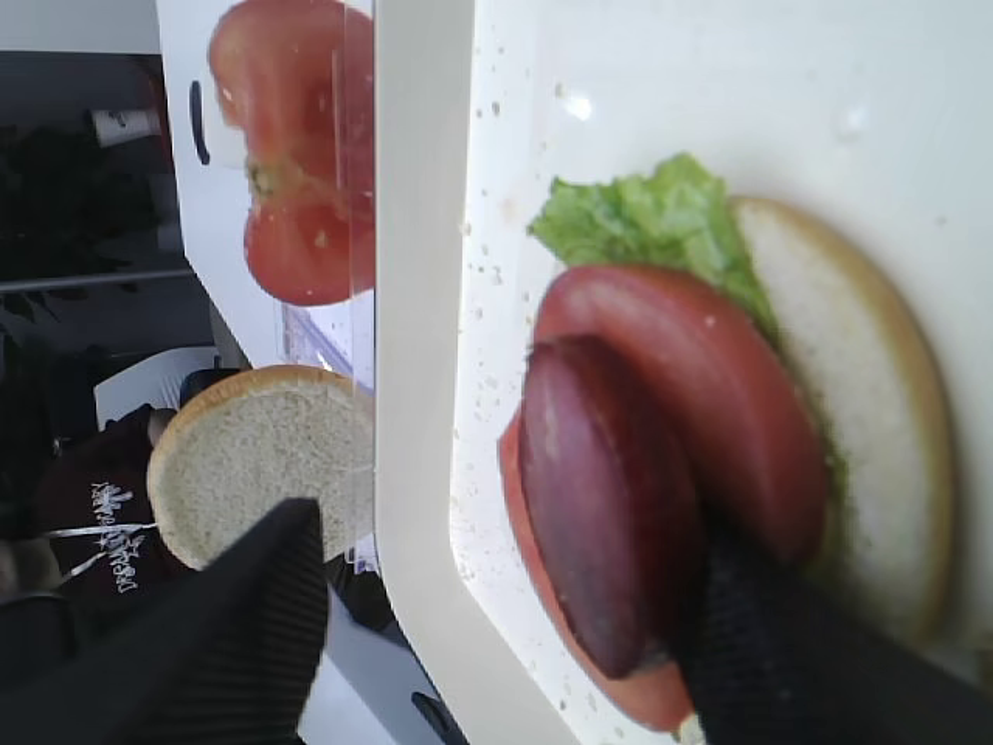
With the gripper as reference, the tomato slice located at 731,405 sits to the right.
